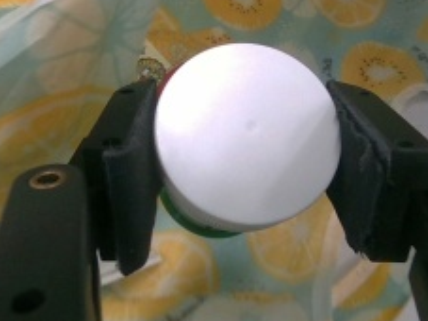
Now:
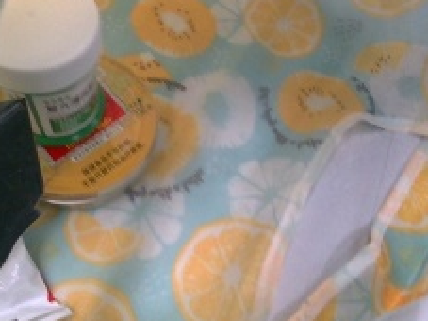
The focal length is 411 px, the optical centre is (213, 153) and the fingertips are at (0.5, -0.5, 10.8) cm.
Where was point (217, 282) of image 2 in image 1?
[286, 237]
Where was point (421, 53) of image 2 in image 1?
out of view
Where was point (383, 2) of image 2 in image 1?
out of view
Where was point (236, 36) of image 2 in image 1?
[301, 9]
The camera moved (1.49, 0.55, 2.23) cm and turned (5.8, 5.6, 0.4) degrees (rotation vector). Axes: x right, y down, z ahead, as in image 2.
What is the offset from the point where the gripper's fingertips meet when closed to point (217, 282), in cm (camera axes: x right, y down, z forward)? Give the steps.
In image 1: (286, 237)
Lens distortion: small
Without the rotation = (286, 237) rotated by (-5.8, -5.6, -0.4) degrees = (247, 280)
Disparity in x = 247 - 217 = 30 px
Pixels from centre = 247 - 213 = 34 px
Depth = (focal length · move right - pixels from centre · move ahead) / disparity = (411 · 1.49 - 34 · 2.23) / 30 = (612.39 - 75.82) / 30 = 536.57 / 30 = 17.9 cm
Right of the camera = (x - centre x) · depth / focal length = (217 - 213) · 17.9 / 411 = 0.2 cm
Down from the camera = (y - centre y) · depth / focal length = (282 - 153) · 17.9 / 411 = 5.6 cm
From the fingertips = (right, down, depth) - fingertips = (0.2, 5.6, 17.9) - (0.5, -0.5, 10.8) = (-0.3, 6.1, 7.1) cm
Would closing now pinch that exact spot? no
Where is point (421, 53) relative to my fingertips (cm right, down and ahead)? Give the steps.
In image 1: out of view, so can't triangulate
Depth by eye ≈ 23.2 cm
Right of the camera ≈ 11.9 cm
Down from the camera ≈ -5.7 cm
From the fingertips = (right, down, depth) - fingertips = (11.9, -5.7, 23.2) - (0.5, -0.5, 10.8) = (11.4, -5.2, 12.4) cm
Would closing now pinch that exact spot? no
